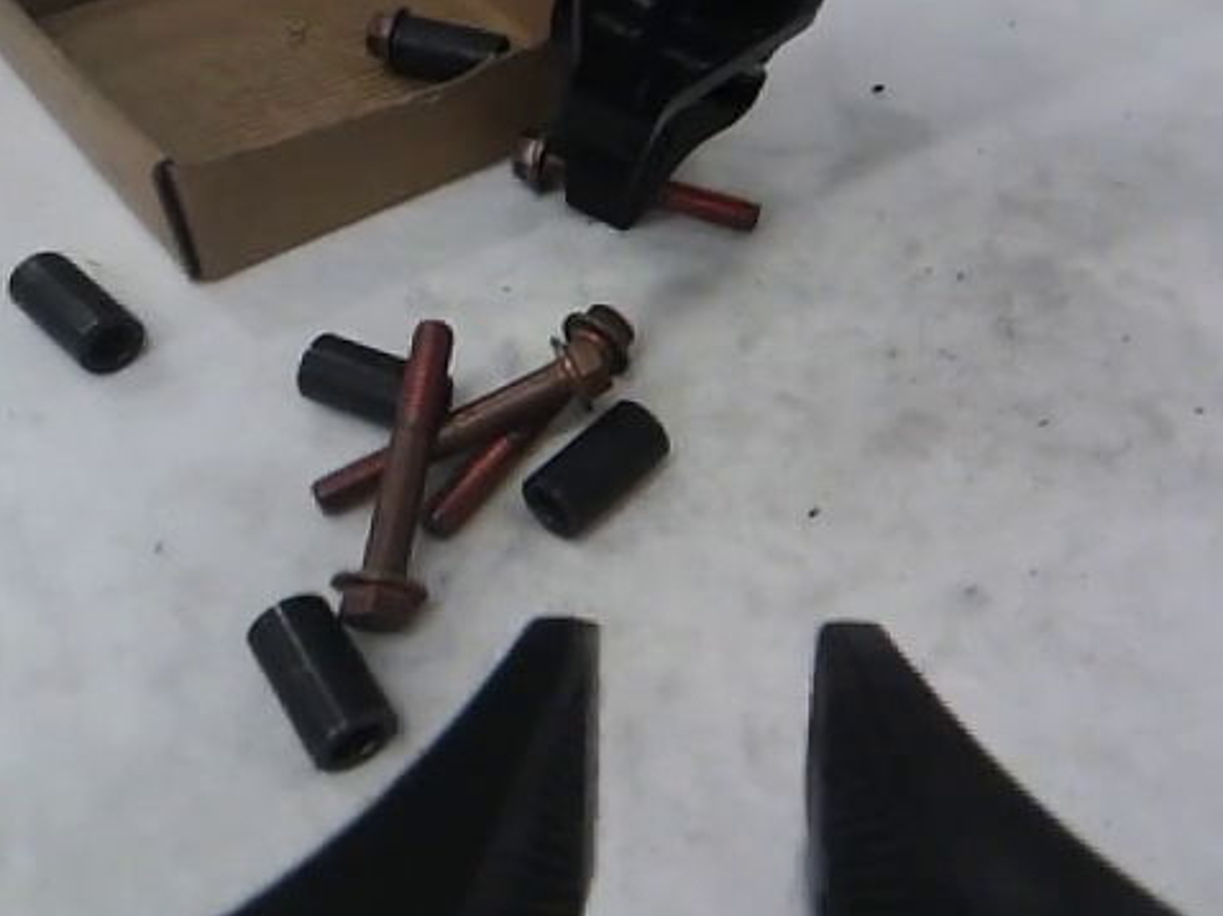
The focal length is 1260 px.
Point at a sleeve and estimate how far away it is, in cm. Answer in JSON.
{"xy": [594, 469], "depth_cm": 28.7}
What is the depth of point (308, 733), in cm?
24.1
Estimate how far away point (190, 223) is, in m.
0.323
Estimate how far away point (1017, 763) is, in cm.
25.9
